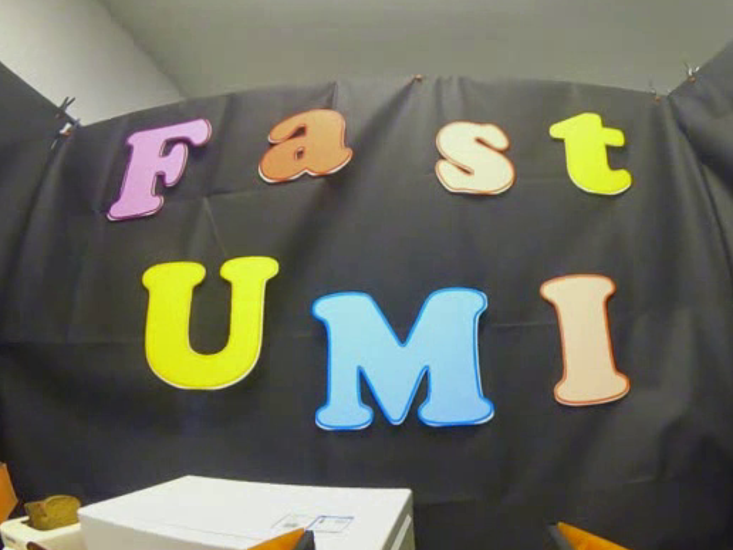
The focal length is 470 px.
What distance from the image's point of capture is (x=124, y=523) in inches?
16.32

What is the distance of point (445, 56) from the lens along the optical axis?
234.2 centimetres

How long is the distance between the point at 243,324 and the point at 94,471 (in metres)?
0.565

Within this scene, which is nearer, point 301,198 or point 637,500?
point 637,500

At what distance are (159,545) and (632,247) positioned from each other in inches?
41.86

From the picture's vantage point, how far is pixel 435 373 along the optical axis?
85.6 cm

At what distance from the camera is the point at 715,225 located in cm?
84.1

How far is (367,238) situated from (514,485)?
2.148 feet

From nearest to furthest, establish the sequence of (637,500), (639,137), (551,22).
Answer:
(637,500) < (639,137) < (551,22)

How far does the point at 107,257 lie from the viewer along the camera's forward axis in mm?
1067

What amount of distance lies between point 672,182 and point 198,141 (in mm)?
1242

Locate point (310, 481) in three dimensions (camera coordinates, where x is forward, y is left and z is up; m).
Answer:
(0.812, 0.122, -0.452)

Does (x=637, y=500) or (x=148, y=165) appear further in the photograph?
(x=148, y=165)

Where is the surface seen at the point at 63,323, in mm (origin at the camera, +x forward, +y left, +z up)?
(1004, 801, -102)

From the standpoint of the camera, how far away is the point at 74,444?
88.8cm

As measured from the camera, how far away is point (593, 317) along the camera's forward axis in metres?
0.854

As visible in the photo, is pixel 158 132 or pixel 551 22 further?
pixel 551 22

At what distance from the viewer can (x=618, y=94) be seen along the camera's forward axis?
1083mm

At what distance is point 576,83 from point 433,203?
64.4 cm

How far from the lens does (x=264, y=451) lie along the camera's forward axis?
0.844 meters

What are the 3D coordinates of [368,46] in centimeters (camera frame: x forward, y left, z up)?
(238.2, 3.9, 153.1)

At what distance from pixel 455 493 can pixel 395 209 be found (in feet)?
2.256

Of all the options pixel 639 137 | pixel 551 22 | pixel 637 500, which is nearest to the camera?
pixel 637 500
